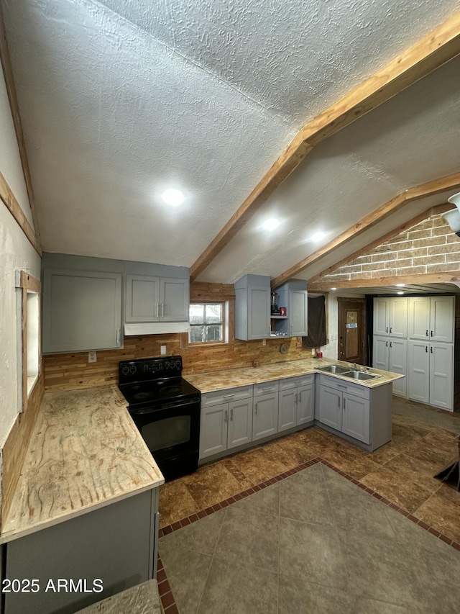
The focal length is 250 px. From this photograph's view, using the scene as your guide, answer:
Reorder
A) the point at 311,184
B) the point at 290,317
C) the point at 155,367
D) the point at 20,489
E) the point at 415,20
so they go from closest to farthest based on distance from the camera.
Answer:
1. the point at 415,20
2. the point at 20,489
3. the point at 311,184
4. the point at 155,367
5. the point at 290,317

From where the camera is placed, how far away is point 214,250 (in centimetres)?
263

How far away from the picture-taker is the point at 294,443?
3.45 metres

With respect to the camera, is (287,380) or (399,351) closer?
(287,380)

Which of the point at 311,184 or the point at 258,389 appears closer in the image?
the point at 311,184

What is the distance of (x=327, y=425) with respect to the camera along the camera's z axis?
3719 millimetres

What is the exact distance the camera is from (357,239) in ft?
10.9

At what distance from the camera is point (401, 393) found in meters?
5.09

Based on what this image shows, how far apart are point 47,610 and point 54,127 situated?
2346 mm

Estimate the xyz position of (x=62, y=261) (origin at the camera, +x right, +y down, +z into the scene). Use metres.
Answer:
(-1.57, -0.43, 2.38)

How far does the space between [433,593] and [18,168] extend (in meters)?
3.57

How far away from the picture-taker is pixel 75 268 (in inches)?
96.0

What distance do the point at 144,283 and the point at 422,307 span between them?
493 centimetres

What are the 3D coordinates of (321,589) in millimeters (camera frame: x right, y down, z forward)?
(606, 1862, 1675)

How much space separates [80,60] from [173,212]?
3.52ft

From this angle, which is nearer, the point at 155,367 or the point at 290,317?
the point at 155,367

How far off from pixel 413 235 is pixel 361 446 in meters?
2.79

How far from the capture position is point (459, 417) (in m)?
4.24

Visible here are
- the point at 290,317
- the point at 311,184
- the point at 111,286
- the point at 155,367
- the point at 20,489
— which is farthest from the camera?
the point at 290,317

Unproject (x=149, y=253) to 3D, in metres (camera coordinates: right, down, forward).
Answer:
(-0.85, -0.56, 2.65)

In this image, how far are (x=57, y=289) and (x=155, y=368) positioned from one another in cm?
135

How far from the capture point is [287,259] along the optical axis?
3445mm

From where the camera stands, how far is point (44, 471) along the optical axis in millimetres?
1454
